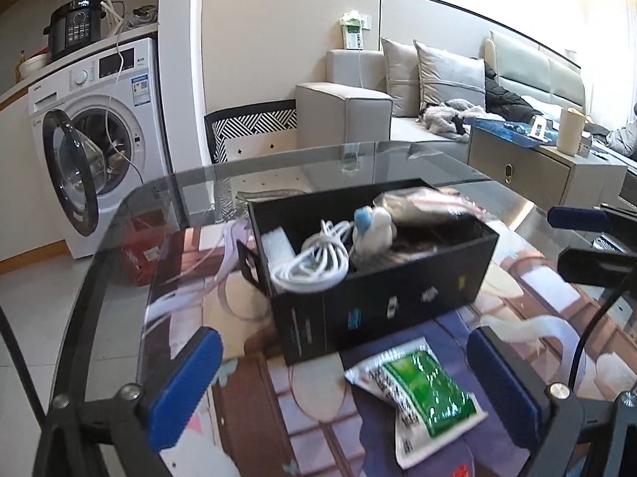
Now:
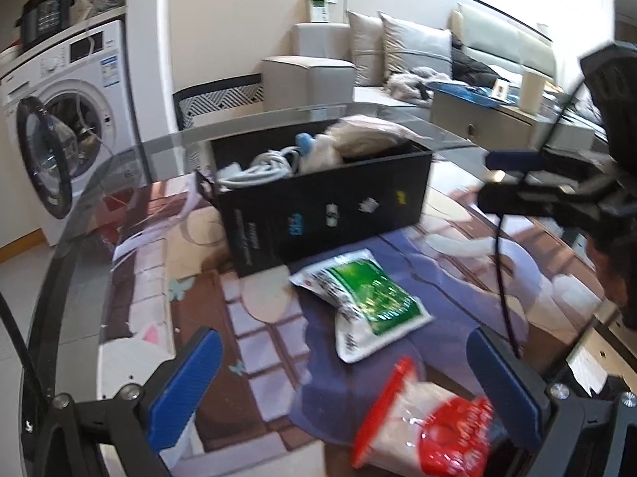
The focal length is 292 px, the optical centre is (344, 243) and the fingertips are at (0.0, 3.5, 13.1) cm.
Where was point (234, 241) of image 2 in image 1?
[287, 334]
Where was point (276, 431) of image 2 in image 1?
out of view
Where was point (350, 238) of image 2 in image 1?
[406, 323]
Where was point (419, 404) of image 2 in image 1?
out of view
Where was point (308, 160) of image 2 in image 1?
[364, 238]
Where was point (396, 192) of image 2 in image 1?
[457, 278]
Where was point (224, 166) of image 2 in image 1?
[268, 230]
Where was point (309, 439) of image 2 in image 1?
out of view
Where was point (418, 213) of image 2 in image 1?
[475, 293]
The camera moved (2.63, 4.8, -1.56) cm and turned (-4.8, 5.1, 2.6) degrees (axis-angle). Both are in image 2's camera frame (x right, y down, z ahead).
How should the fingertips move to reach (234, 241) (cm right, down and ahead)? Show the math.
Match in image 1: (287, 334)
Lens distortion: too large to triangulate
Estimated depth ≈ 19.2 cm
Right of the camera ≈ -7.6 cm
Down from the camera ≈ -0.2 cm
From the fingertips = (right, down, depth) − fingertips = (-7.6, -0.2, 19.2) − (0.0, 3.5, 13.1) = (-7.6, -3.7, 6.1) cm
Would closing now pinch that exact spot? no
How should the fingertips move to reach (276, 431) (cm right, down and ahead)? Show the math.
Match in image 1: out of view, so can't triangulate
Estimated depth ≈ 12.9 cm
Right of the camera ≈ -3.6 cm
Down from the camera ≈ 10.0 cm
From the fingertips = (right, down, depth) − fingertips = (-3.6, 10.0, 12.9) − (0.0, 3.5, 13.1) = (-3.6, 6.5, -0.2) cm
Would closing now pinch that exact spot? no
